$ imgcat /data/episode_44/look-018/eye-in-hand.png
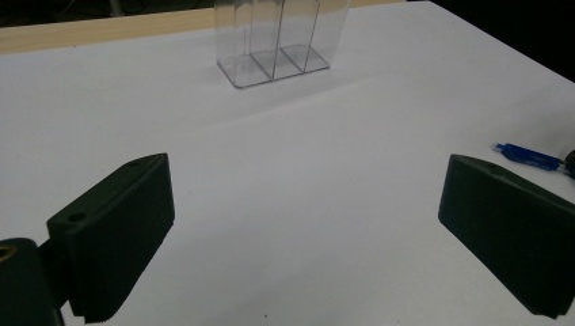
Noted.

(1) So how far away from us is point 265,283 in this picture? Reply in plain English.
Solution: 190 mm.
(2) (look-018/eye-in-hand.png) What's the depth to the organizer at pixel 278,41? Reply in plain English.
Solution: That's 291 mm.
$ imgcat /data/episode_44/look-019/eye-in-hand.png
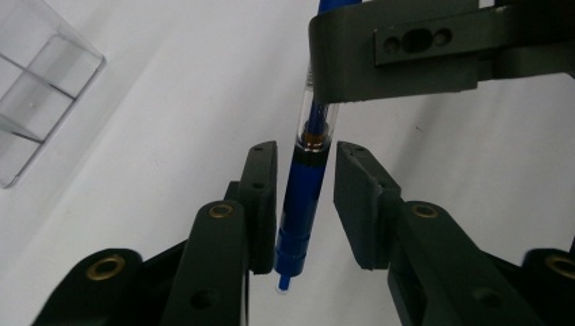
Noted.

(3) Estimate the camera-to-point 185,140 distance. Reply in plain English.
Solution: Roughly 226 mm.
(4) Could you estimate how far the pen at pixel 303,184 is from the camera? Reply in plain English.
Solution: About 94 mm from the camera.
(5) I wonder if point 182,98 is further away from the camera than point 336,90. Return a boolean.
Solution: true
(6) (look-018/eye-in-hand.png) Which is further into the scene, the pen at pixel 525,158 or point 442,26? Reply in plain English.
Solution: I think point 442,26.
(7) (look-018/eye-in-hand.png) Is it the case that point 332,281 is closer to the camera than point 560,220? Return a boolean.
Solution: false
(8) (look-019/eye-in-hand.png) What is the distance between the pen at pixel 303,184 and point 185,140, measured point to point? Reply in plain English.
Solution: I get 159 mm.
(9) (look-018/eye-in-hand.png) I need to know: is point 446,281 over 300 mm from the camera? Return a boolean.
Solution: false
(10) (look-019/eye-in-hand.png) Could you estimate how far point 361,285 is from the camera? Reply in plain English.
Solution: Depth: 198 mm.
